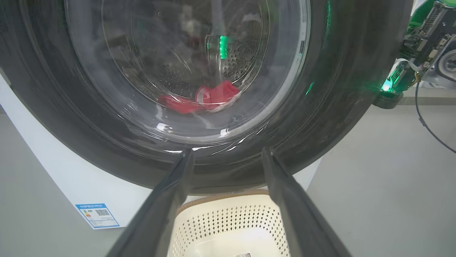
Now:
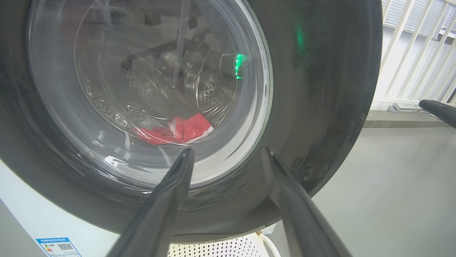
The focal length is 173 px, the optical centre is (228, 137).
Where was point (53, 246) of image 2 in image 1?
[92, 212]
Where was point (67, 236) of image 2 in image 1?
[103, 202]
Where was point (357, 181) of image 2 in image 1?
[386, 159]
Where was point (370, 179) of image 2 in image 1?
[401, 157]
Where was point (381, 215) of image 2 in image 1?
[412, 194]
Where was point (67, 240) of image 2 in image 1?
[103, 205]
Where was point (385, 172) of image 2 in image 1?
[417, 150]
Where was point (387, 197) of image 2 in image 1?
[419, 176]
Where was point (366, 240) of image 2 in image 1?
[396, 217]
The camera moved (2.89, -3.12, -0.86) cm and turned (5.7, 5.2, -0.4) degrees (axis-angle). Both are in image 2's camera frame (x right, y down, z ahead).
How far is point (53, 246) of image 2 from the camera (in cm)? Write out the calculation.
In image 1: (92, 212)
Lens distortion: too large to triangulate
Depth ~ 37.2 cm
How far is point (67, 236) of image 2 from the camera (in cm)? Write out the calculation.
In image 1: (103, 202)
Lens distortion: too large to triangulate
Depth ~ 36.4 cm
